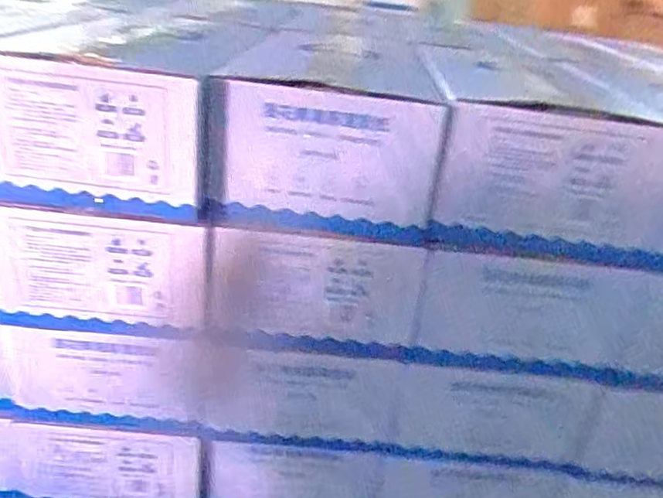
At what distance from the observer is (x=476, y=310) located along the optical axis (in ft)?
1.698

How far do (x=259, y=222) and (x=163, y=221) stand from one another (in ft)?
0.262

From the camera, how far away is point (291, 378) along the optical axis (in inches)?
21.76

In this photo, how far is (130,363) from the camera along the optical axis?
55.0 centimetres

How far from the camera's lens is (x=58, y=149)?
46.1 cm

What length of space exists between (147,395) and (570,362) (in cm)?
40.3

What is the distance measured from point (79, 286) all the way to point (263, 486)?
0.952 ft

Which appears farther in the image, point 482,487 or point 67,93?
point 482,487

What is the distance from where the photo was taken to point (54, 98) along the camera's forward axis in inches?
17.63

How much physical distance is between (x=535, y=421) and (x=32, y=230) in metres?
0.491

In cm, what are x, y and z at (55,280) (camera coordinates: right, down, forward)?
(-24.0, 2.7, 50.4)

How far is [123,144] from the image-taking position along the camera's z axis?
1.506ft

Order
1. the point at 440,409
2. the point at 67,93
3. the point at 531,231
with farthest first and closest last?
the point at 440,409
the point at 531,231
the point at 67,93

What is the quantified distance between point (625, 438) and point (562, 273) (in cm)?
19.4

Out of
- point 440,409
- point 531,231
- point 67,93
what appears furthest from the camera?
point 440,409

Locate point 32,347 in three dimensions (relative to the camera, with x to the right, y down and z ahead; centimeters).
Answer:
(-28.1, 9.3, 54.6)

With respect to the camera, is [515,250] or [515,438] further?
[515,438]

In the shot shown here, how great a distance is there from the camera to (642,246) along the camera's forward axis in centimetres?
49.7

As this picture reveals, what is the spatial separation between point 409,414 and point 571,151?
0.944ft

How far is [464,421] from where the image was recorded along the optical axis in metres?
0.571

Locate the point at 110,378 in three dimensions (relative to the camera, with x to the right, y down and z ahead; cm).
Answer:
(-21.3, 12.5, 56.0)

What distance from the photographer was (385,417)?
0.573 m

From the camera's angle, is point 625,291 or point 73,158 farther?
point 625,291
